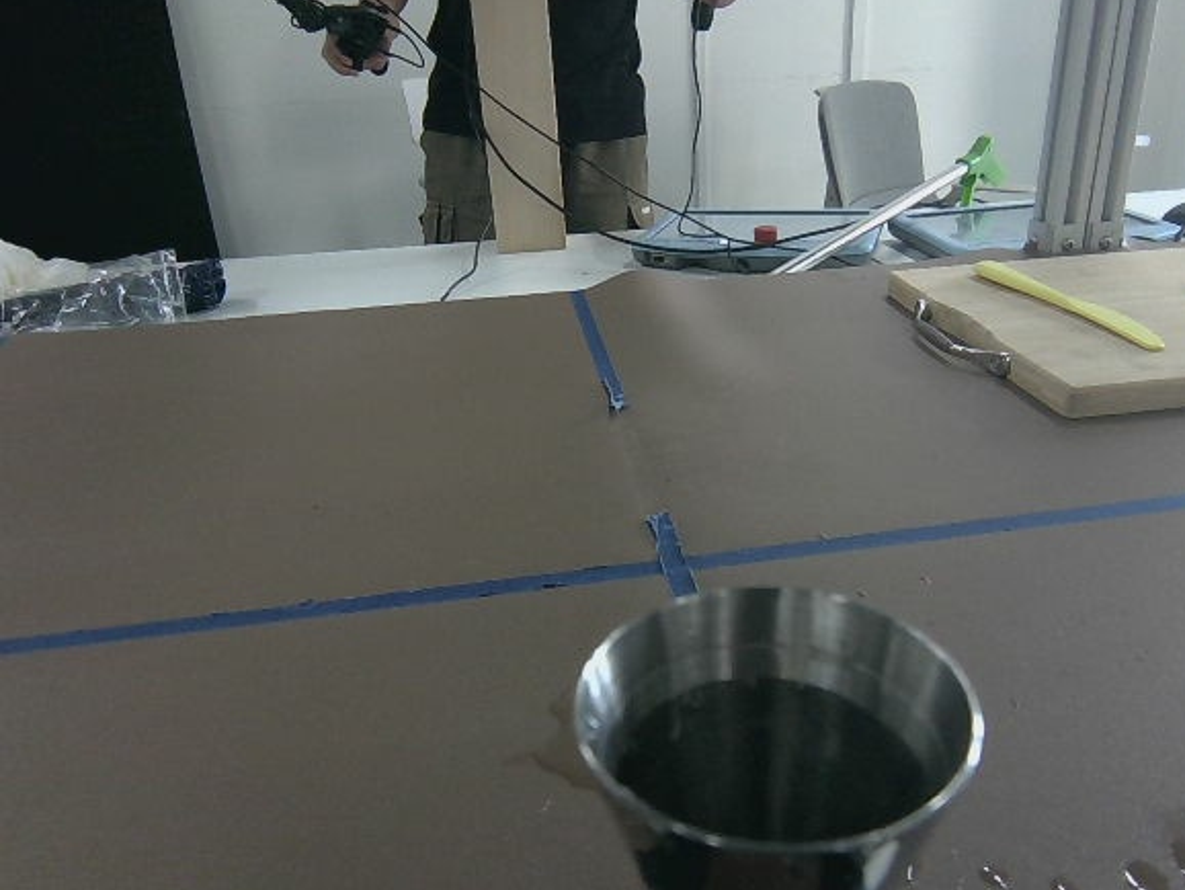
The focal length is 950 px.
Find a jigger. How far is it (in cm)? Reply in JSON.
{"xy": [773, 714], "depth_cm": 14.2}
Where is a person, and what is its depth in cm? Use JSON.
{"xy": [599, 76], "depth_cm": 158.3}
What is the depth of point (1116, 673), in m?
0.30
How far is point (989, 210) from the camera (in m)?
1.27
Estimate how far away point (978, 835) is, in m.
0.24
